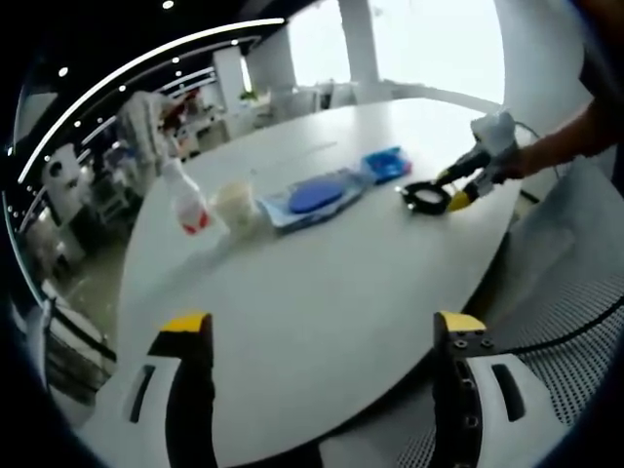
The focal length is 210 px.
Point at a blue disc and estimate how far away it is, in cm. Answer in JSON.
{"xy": [313, 195], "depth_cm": 39.7}
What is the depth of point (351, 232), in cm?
32.7
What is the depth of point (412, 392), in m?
0.143
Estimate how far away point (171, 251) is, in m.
0.355
